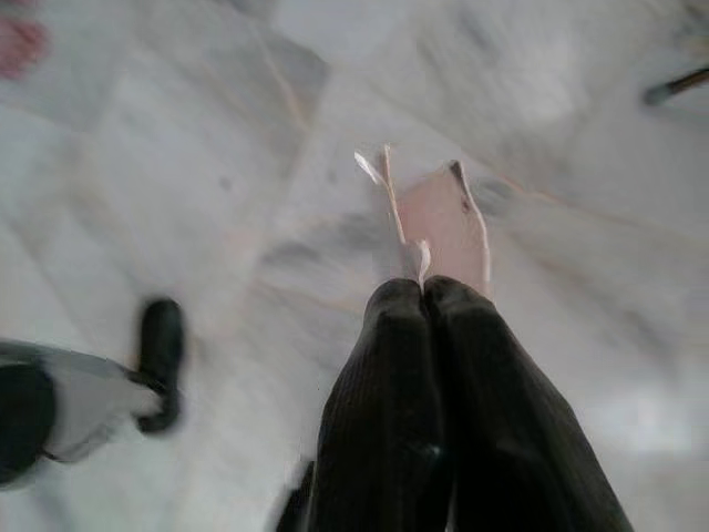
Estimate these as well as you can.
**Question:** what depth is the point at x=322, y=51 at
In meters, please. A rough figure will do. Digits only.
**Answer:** 0.69

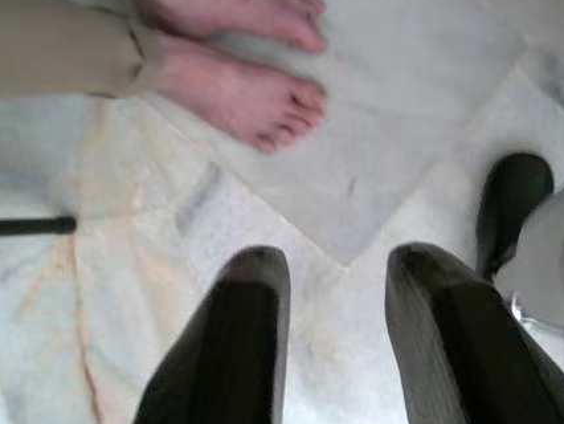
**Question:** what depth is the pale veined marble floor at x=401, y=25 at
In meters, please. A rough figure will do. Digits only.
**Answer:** 0.60

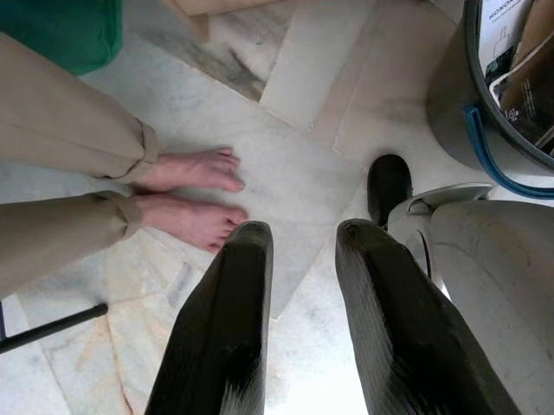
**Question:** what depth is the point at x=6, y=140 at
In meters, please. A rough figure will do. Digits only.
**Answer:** 0.28

